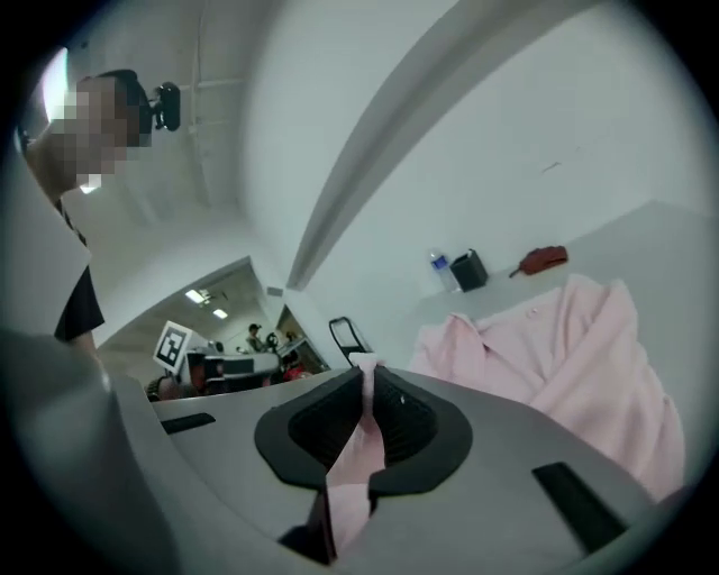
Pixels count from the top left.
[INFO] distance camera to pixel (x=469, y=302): 19.8 inches
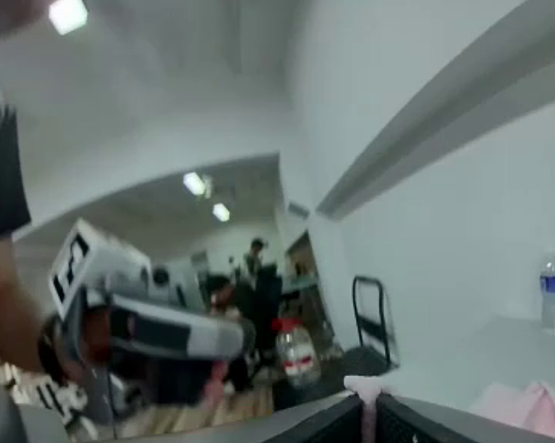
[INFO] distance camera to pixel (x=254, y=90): 98.3 inches
